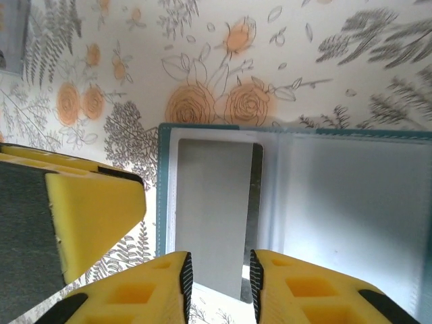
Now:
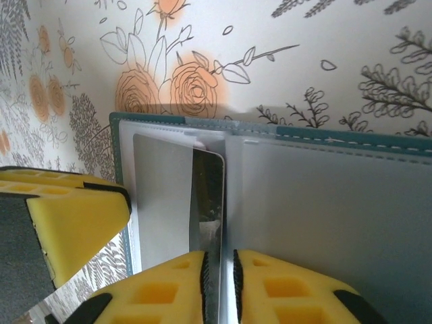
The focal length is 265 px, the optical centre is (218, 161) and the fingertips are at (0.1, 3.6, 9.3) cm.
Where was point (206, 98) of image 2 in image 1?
[258, 109]
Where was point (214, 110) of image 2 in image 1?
[263, 117]
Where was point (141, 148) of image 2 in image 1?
[186, 150]
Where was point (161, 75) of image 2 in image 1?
[220, 91]
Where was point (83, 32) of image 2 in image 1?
[143, 54]
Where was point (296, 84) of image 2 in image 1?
[328, 103]
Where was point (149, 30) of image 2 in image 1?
[214, 58]
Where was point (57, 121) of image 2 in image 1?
[87, 124]
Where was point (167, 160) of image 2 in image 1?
[211, 158]
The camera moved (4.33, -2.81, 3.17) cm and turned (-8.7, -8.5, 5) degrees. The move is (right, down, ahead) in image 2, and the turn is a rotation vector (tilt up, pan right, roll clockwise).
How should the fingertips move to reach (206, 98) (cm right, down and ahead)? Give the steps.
In image 1: (258, 109)
Lens distortion: small
With the camera's turn undone = (258, 109) rotated by (8.7, 8.5, -5) degrees = (295, 58)
Parallax in x = 295 − 206 = 89 px
Pixels from centre = 295 − 218 = 77 px
Depth = (focal length × move right − pixels from centre × move ahead) ÷ parallax = (265 × 4.33 − 77 × 3.17) ÷ 89 = (1147.45 − 244.09) ÷ 89 = 903.36 ÷ 89 = 10.2 cm
Right of the camera = (x − centre x) × depth ÷ focal length = (206 − 218) × 10.2 ÷ 265 = -0.5 cm
Down from the camera = (y − centre y) × depth ÷ focal length = (98 − 161) × 10.2 ÷ 265 = -2.4 cm
From the fingertips = (right, down, depth) − fingertips = (-0.5, -2.4, 10.2) − (0.1, 3.6, 9.3) = (-0.6, -6.0, 0.9) cm
If I closed now, would that point be between the fingertips? no
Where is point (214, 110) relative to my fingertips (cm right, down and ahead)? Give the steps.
In image 1: (263, 117)
Lens distortion: small
With the camera's turn undone = (263, 117) rotated by (8.7, 8.5, -5) degrees = (301, 66)
Parallax in x = 301 − 214 = 87 px
Pixels from centre = 301 − 218 = 83 px
Depth = (focal length × move right − pixels from centre × move ahead) ÷ parallax = (265 × 4.33 − 83 × 3.17) ÷ 87 = (1147.45 − 263.11) ÷ 87 = 884.34 ÷ 87 = 10.2 cm
Right of the camera = (x − centre x) × depth ÷ focal length = (214 − 218) × 10.2 ÷ 265 = -0.2 cm
Down from the camera = (y − centre y) × depth ÷ focal length = (110 − 161) × 10.2 ÷ 265 = -2.0 cm
From the fingertips = (right, down, depth) − fingertips = (-0.2, -2.0, 10.2) − (0.1, 3.6, 9.3) = (-0.3, -5.6, 0.9) cm
If I closed now, would that point be between the fingertips? no
